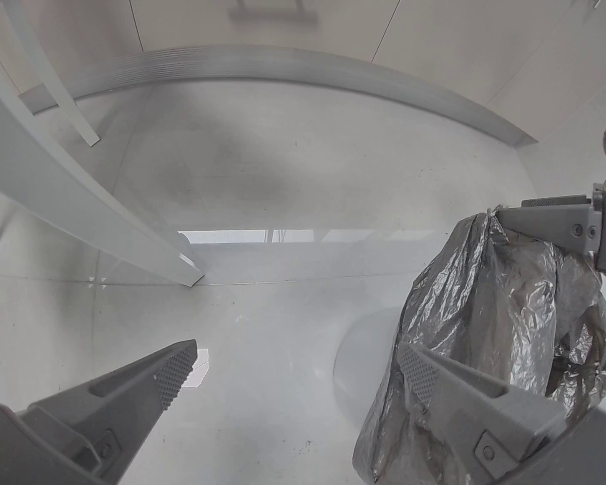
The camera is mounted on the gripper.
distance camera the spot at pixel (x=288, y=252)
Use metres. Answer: 0.317 metres
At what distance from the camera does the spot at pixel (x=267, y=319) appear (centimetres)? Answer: 28.0 centimetres
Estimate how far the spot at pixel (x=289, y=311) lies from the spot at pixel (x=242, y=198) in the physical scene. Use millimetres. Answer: 186 millimetres
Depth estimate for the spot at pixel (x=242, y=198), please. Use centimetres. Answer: 33.0 centimetres
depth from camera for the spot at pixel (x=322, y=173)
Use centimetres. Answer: 37.6 centimetres
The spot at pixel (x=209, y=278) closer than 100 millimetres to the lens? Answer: No
